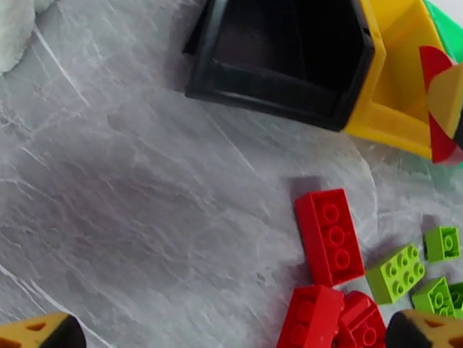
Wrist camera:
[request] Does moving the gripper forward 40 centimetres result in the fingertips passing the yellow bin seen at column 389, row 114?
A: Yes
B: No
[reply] A
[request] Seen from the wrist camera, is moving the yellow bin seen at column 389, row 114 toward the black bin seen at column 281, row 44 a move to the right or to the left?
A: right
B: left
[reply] B
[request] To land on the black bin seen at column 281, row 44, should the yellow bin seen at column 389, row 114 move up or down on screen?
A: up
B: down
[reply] A
